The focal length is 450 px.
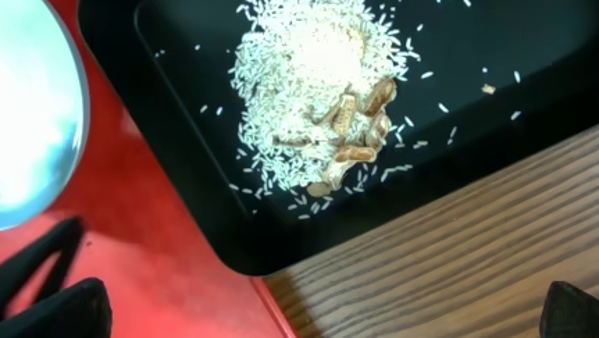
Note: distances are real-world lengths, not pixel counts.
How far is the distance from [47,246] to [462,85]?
23.4 centimetres

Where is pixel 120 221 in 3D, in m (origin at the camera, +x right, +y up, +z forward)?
(-0.121, -0.035, 0.316)

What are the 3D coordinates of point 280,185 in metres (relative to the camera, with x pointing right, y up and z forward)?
(-0.012, -0.010, 0.287)

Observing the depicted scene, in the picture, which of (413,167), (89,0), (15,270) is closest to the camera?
(15,270)

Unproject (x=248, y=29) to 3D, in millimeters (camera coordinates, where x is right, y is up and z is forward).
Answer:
(-30, 82, 261)

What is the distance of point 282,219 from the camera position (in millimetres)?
293

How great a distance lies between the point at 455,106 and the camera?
9.94 inches

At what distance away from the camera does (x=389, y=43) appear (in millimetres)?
248

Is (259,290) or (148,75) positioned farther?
(259,290)

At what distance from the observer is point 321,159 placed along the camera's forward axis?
0.271m

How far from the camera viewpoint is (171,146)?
0.264 m

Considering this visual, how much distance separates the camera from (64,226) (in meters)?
0.246

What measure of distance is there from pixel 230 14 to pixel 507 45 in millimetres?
159

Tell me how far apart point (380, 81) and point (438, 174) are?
2.48 inches

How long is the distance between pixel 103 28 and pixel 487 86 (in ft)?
0.710

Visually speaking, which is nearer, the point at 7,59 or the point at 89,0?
the point at 89,0

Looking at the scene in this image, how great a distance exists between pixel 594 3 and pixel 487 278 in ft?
0.563

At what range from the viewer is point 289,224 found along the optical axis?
0.961 ft

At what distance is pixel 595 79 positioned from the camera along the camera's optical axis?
0.234 metres

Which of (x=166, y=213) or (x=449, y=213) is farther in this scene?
(x=166, y=213)

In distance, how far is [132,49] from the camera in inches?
10.54

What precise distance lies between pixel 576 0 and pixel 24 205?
36.3 centimetres

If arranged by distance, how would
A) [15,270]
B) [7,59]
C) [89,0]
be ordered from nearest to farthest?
[15,270] < [89,0] < [7,59]
